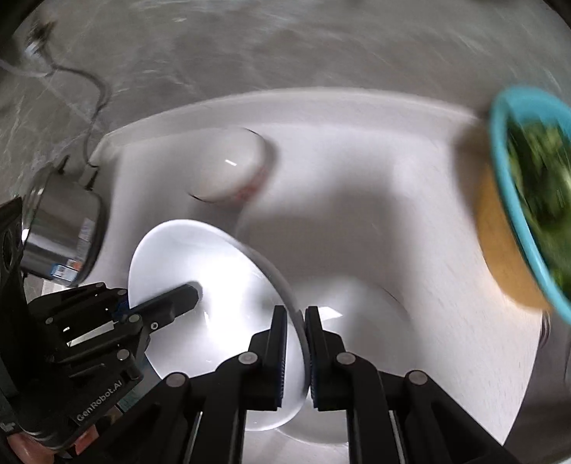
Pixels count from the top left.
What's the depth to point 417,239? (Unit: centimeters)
about 22.8 cm
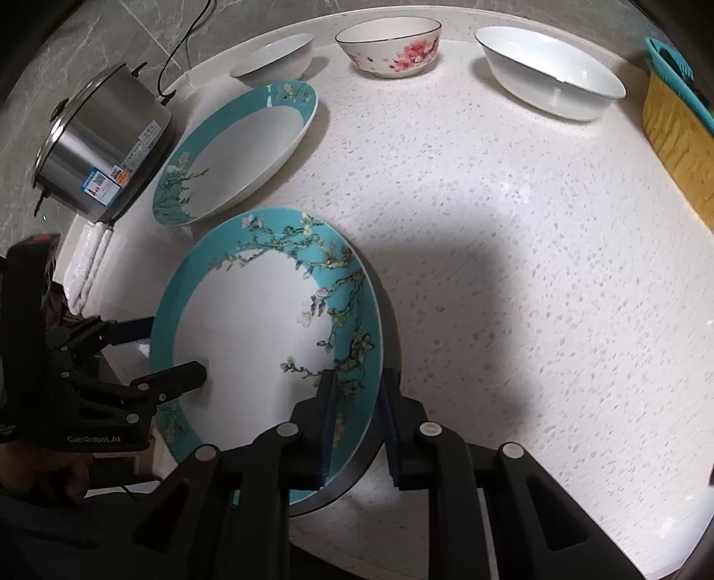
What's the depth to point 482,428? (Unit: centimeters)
about 12.4 cm
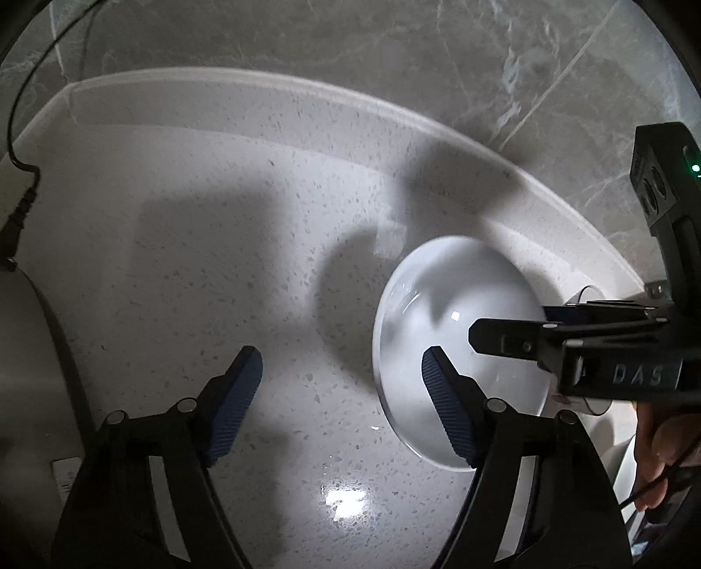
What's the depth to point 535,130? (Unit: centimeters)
about 15.9 cm
